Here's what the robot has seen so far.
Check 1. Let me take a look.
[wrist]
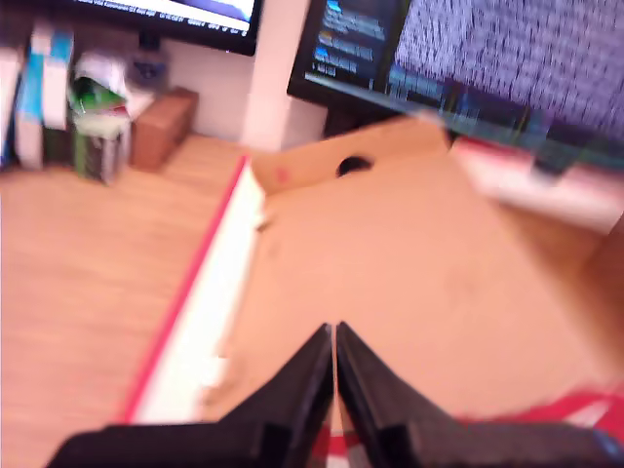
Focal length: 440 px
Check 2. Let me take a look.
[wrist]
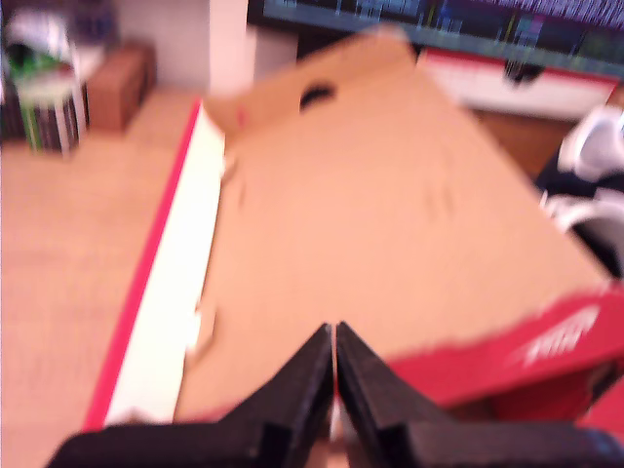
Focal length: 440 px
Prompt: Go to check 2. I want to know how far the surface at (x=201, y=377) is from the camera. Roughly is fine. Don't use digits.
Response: two hundred twenty-eight millimetres

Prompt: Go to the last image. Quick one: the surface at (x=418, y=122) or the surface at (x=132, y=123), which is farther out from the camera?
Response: the surface at (x=132, y=123)

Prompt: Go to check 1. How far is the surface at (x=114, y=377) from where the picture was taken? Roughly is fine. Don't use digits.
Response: two hundred fifty-four millimetres

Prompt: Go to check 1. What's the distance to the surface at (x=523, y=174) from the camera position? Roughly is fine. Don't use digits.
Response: four hundred seventy-five millimetres

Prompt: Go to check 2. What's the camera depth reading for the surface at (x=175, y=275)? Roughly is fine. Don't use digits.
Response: two hundred sixty-three millimetres

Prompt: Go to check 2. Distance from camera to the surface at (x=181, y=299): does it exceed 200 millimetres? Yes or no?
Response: yes

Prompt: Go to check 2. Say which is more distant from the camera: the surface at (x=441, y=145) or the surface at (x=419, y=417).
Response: the surface at (x=441, y=145)

